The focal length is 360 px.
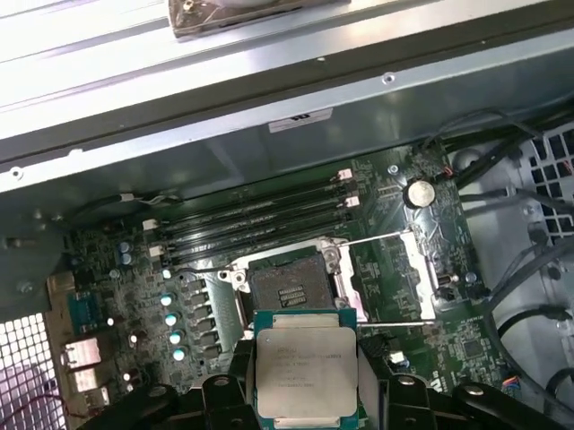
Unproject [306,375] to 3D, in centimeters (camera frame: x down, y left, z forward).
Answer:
(6.6, -0.9, 15.0)

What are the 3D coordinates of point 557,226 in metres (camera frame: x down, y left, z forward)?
(0.005, -0.205, 0.264)

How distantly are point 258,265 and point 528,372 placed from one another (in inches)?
8.96

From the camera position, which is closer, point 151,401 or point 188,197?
point 151,401

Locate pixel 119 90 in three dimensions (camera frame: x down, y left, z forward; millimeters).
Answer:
(-111, 142, 304)

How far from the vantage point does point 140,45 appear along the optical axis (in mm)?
308

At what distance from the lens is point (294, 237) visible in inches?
10.68

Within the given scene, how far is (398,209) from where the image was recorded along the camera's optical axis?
0.272m

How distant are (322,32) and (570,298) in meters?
0.265

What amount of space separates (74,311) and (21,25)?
10.04 inches

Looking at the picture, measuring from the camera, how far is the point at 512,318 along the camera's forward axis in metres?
0.270

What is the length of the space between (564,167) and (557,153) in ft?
0.035

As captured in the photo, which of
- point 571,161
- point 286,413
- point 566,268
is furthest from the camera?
point 571,161

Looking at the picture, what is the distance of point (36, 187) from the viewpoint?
5.23 inches

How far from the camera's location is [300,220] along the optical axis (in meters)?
0.272

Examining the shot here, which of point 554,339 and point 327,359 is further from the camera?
point 554,339

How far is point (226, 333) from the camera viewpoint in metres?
0.269

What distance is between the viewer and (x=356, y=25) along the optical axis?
30.5cm

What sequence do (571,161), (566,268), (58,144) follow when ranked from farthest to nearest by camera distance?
1. (571,161)
2. (566,268)
3. (58,144)

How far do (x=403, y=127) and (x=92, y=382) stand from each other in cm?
27.0

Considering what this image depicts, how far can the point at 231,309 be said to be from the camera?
0.884ft

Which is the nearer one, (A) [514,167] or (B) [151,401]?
(B) [151,401]

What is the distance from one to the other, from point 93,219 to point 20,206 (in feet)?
0.225
